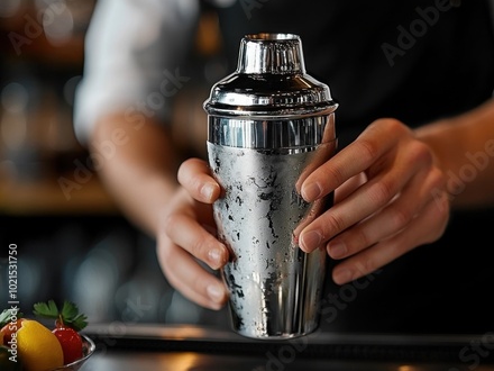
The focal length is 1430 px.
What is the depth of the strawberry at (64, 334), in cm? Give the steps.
Opposite edges: (40, 302), (75, 361)
Physical size ≈ 4.9 cm
Size in the image = sqrt((75 - 40)^2 + (361 - 302)^2) = 69 px
Distance = focal length * physical size / size in the image = 1430 * 4.9 / 69 = 101.6 cm
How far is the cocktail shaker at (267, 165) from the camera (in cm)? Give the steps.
Opposite edges: (269, 33), (269, 339)
Physical size ≈ 20.8 cm
Size in the image = 339 - 33 = 306 px
Distance = focal length * physical size / size in the image = 1430 * 20.8 / 306 = 97.2 cm
